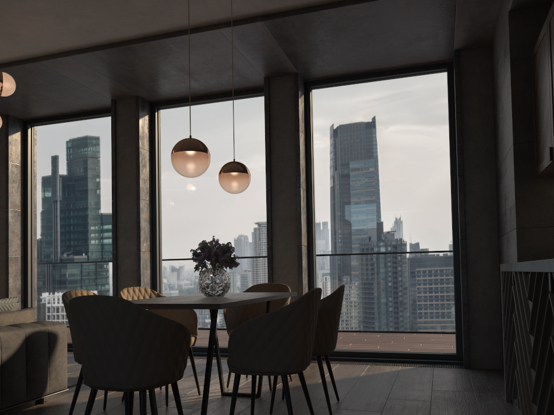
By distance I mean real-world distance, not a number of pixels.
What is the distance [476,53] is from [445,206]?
1.46m

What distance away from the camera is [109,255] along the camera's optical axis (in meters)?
6.33

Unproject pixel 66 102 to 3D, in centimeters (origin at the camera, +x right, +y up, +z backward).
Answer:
(-251, 125, -625)

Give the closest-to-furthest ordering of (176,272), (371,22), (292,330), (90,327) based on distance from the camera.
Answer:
(90,327) → (292,330) → (371,22) → (176,272)

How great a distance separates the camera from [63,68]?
5268 millimetres

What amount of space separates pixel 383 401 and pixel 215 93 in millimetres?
3973

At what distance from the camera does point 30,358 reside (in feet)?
11.2

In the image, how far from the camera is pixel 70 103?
20.7 ft

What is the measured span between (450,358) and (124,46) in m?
4.26

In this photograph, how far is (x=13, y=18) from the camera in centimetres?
437

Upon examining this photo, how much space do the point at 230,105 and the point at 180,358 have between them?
13.2 ft

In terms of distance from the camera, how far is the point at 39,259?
664 cm

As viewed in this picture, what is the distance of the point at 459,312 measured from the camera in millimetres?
4987

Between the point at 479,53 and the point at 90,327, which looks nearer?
the point at 90,327

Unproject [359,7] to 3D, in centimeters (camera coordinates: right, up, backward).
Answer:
(65, 157, -423)

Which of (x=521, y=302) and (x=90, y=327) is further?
(x=521, y=302)

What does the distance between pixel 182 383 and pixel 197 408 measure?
845 millimetres

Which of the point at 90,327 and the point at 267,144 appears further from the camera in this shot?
the point at 267,144

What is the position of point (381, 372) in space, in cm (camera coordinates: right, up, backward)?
(96, -150, -458)

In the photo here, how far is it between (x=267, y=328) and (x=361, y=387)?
5.73 feet

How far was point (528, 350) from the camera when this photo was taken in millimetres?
2545

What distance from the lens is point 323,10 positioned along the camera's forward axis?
14.0ft

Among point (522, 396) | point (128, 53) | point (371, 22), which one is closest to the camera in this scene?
point (522, 396)
